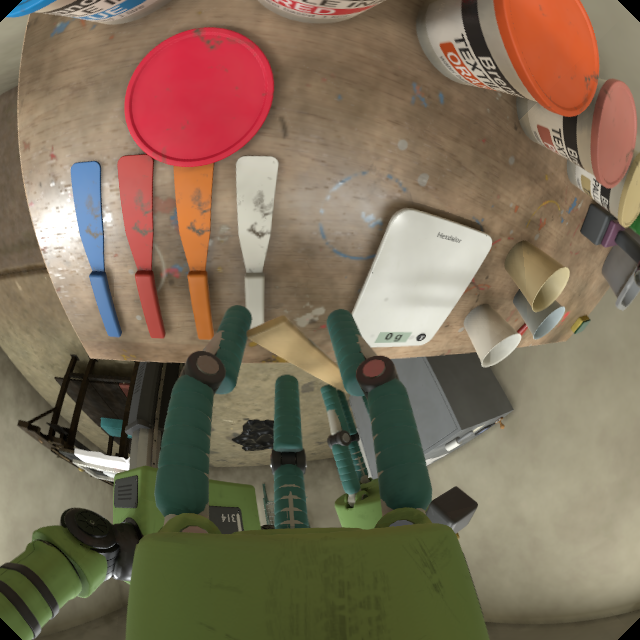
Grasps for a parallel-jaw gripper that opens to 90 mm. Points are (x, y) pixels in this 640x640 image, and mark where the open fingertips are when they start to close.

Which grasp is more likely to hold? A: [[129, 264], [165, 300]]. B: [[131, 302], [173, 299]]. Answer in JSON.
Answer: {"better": "B", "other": "slips"}

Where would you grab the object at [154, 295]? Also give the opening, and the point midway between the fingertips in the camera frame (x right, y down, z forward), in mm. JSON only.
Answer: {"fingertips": [[135, 299], [167, 300]], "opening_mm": 43, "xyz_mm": [-200, -23, 268]}

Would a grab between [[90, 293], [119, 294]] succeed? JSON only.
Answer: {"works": true}

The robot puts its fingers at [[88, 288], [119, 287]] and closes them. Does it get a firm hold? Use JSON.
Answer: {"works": true}

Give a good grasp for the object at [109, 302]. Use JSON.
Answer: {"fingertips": [[92, 298], [120, 300]]}

